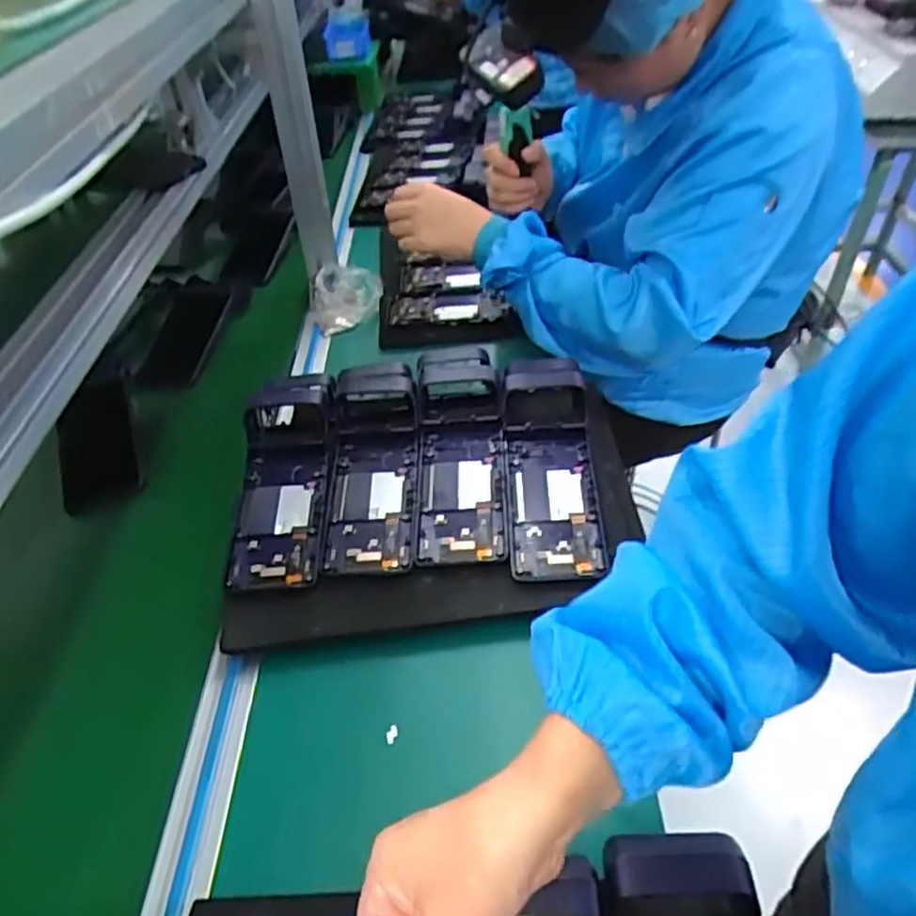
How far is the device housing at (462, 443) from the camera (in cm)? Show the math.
Edges: (462, 347), (462, 566)
Physical size ≈ 20.9 cm
Apparent size = 566 - 347 = 219 px
Focal length ≈ 710 px
Depth = focal length · physical size / apparent size = 710 · 20.9 / 219 = 67.8 cm
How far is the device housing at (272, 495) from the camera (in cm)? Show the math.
Edges: (296, 376), (271, 588)
Physical size ≈ 20.2 cm
Apparent size = √((296 - 271)² + (588 - 376)²) = 213 px
Depth = focal length · physical size / apparent size = 710 · 20.2 / 213 = 67.3 cm
